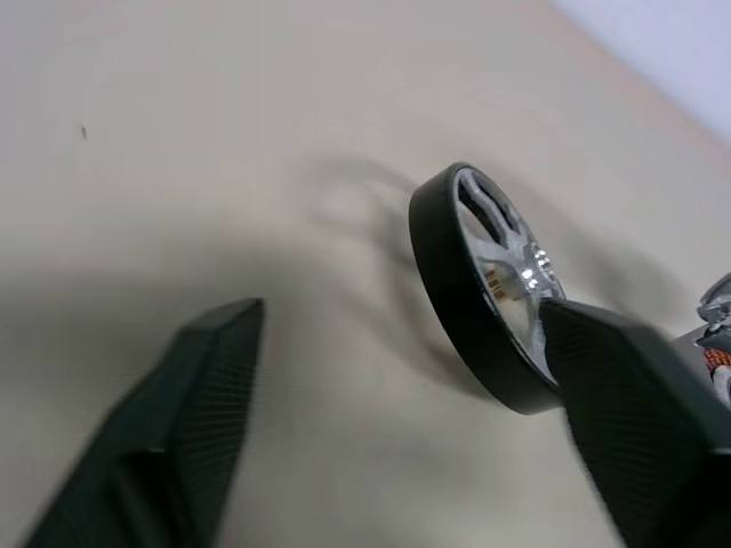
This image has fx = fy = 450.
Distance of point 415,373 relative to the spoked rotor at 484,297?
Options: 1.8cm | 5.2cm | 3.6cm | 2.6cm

3.6cm

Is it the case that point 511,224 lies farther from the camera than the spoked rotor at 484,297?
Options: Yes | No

Yes

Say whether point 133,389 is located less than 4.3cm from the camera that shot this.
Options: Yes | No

No

